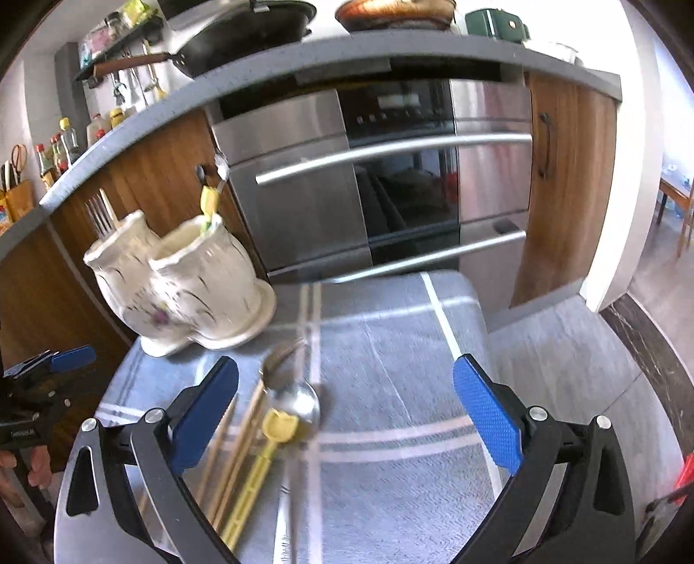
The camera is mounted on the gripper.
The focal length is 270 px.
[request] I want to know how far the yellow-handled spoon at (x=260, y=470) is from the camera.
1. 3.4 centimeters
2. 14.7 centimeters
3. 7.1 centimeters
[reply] 2
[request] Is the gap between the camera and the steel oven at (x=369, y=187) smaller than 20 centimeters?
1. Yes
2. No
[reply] 2
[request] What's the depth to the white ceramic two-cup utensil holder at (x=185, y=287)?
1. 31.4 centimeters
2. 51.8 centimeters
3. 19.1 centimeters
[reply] 3
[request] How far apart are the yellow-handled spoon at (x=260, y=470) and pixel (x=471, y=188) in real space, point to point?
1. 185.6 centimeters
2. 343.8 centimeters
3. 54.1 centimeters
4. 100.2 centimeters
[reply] 3
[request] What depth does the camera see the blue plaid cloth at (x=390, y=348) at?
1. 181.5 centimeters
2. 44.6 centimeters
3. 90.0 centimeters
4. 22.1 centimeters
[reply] 4
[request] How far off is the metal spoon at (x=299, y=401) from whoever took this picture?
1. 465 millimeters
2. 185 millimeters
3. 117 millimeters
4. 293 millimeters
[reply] 2
